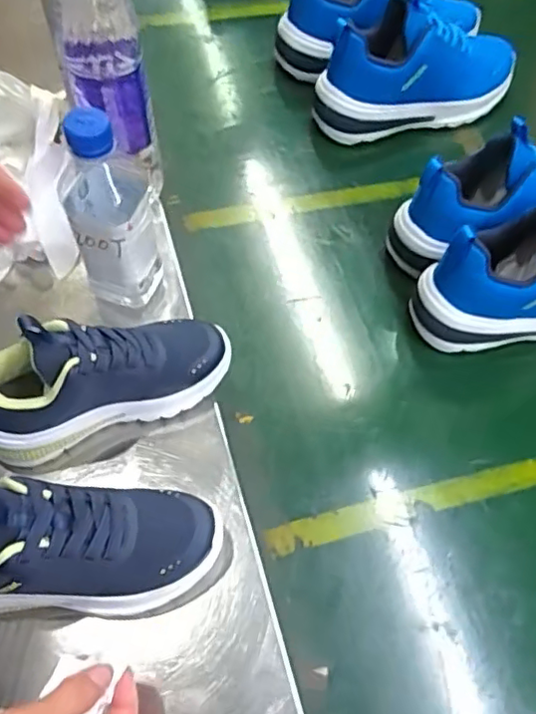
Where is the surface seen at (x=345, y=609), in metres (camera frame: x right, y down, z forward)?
(0.060, 0.198, 0.432)

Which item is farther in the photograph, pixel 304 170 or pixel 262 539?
pixel 304 170

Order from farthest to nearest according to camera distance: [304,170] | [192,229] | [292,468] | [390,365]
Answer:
[304,170] > [192,229] > [390,365] > [292,468]

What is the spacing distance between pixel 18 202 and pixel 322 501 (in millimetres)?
315

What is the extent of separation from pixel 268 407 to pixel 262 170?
12.36 inches

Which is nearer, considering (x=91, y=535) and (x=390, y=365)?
(x=91, y=535)

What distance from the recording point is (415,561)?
17.84 inches

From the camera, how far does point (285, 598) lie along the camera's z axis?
0.43 meters

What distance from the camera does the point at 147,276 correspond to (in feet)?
1.75

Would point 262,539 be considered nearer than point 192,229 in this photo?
Yes

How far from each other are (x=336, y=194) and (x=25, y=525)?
0.49m

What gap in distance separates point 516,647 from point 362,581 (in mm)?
126

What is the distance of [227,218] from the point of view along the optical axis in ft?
2.09

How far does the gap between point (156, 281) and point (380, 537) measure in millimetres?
303

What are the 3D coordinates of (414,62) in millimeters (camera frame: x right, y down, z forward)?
(156, -302, 681)

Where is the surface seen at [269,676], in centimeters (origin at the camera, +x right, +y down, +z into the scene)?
(0.1, 22.1, 37.6)

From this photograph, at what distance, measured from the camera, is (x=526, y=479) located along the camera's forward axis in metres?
0.50

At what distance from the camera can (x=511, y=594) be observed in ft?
1.45

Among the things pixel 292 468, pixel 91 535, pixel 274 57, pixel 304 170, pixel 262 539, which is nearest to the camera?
pixel 91 535

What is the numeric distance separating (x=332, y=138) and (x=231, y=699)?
0.60 metres

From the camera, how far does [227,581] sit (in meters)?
0.42

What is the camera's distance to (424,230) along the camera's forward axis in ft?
1.95

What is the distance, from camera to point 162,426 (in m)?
0.49
